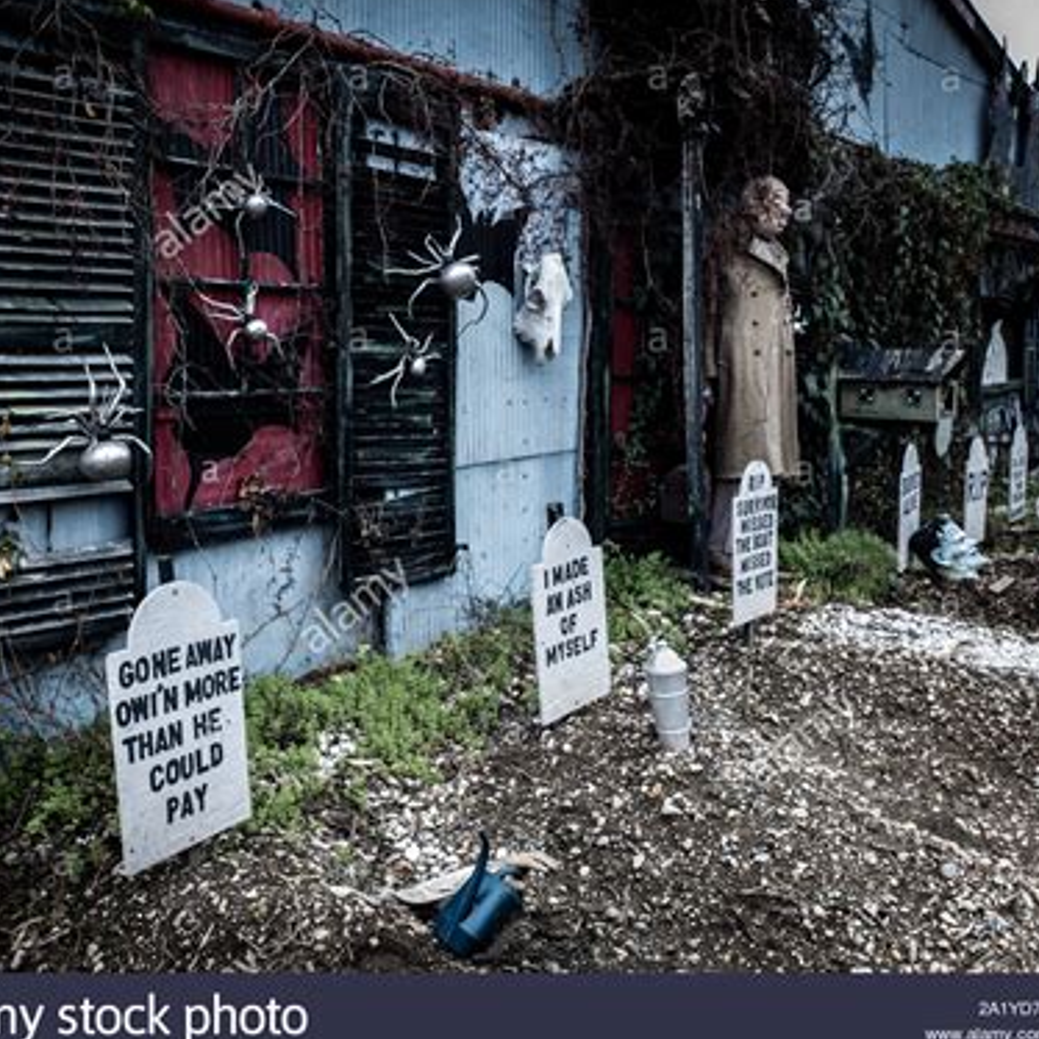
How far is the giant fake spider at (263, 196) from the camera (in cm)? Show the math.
Endpoints: (247, 167), (295, 218)
Real size: about 28.0 cm
Size in pixels = sqrt((295 - 247)^2 + (218 - 167)^2) = 70 px
Focal length: about 1190 px
Distance from the camera = focal length * real size / size in pixels = 1190 * 28.0 / 70 = 476.0 cm
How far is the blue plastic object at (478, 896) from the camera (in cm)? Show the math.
Endpoints: (489, 839), (434, 936)
Real size: about 30.2 cm
Size in pixels = sqrt((489 - 434)^2 + (936 - 839)^2) = 112 px
Distance from the camera = focal length * real size / size in pixels = 1190 * 30.2 / 112 = 320.9 cm
